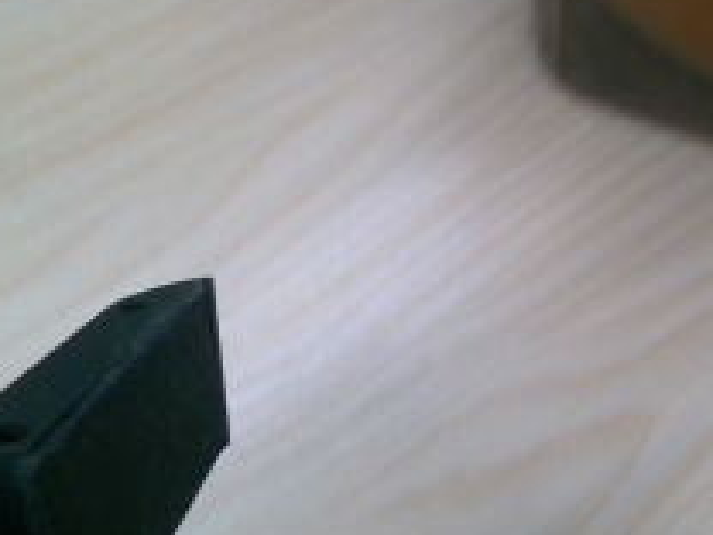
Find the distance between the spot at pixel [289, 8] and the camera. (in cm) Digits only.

26.8

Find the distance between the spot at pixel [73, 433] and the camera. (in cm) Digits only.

6.7

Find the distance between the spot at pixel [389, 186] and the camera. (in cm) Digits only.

22.6

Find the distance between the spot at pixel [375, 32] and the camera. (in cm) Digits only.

25.8

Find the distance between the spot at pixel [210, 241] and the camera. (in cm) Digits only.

22.6

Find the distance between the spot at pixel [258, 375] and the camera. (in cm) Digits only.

20.3

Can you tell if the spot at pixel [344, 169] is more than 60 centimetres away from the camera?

no

